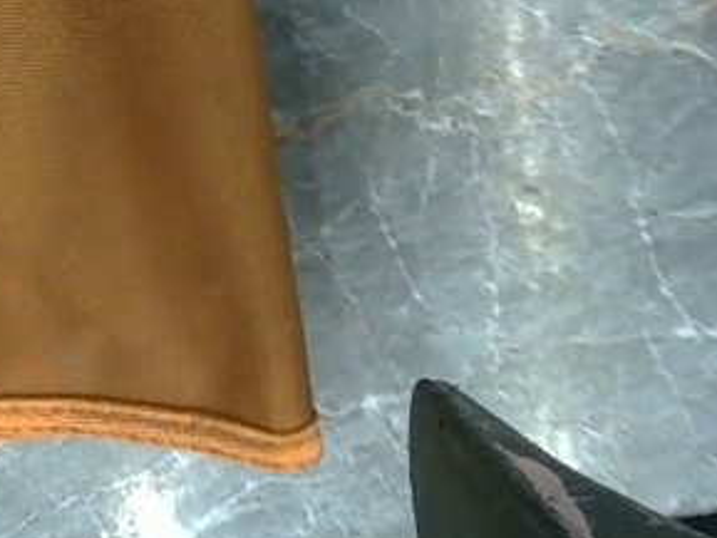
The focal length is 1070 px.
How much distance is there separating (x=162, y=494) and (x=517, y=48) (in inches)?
4.08

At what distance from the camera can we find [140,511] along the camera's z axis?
0.203m

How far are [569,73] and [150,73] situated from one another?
0.065 metres

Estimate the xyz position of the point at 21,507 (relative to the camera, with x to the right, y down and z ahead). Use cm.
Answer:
(-6.5, 4.6, 20.0)

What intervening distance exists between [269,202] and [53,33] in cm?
3.9

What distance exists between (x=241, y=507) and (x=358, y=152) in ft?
0.246

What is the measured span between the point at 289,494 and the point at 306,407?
42 mm

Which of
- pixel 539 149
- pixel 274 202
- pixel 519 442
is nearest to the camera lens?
pixel 519 442

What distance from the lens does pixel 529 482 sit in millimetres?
108

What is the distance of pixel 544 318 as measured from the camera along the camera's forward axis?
0.628 feet

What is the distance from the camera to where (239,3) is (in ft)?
0.473

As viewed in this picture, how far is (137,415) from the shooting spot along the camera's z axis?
0.581 feet

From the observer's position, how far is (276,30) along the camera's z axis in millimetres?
162

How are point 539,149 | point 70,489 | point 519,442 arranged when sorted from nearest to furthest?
point 519,442 → point 539,149 → point 70,489

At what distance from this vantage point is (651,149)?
178 mm

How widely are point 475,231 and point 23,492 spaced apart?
9.8cm

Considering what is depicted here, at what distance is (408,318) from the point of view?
189 mm

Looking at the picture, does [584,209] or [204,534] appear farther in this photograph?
[204,534]

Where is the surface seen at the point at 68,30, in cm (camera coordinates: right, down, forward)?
(-4.1, -3.4, 14.8)

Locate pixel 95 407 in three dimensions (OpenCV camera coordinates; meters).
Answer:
(-0.045, 0.024, 0.179)

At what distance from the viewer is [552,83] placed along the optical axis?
171 mm

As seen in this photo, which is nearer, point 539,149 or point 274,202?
point 274,202

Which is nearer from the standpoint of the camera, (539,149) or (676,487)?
(539,149)
